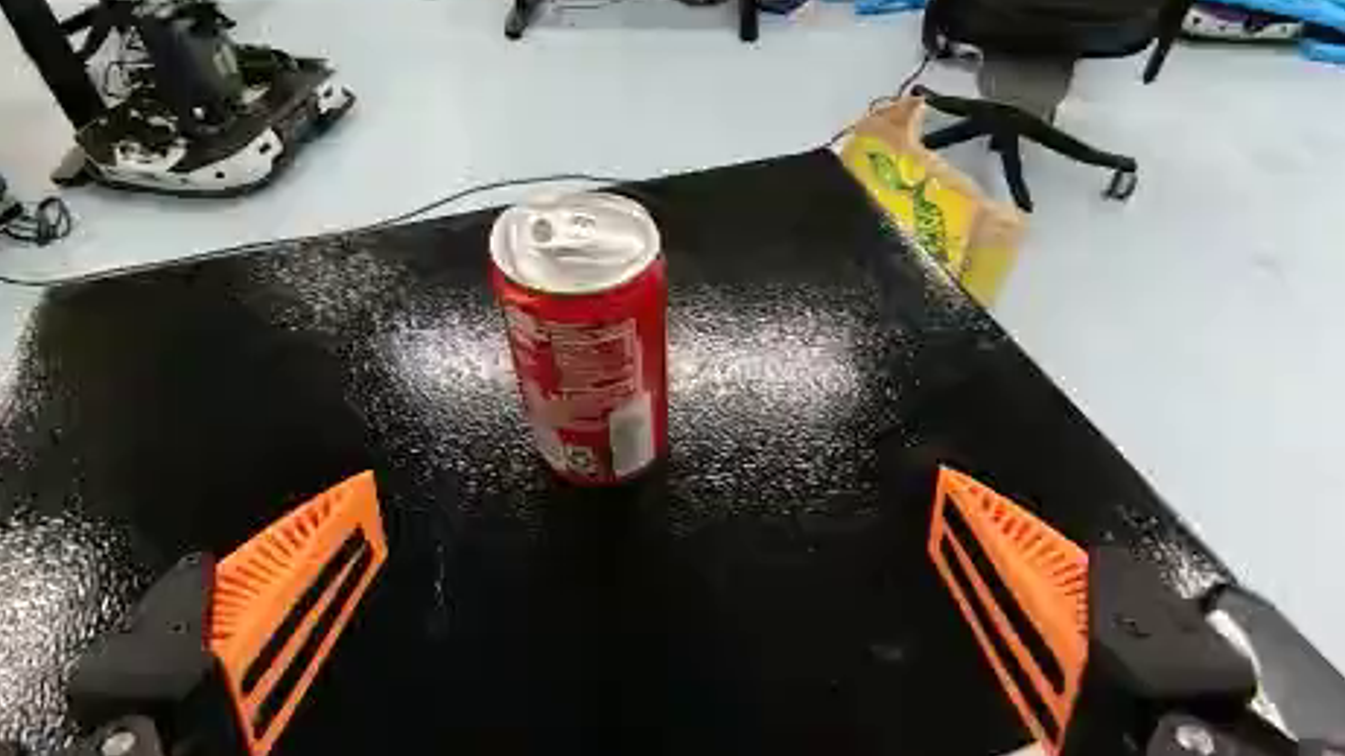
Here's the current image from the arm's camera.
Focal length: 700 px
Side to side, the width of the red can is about 5 cm.
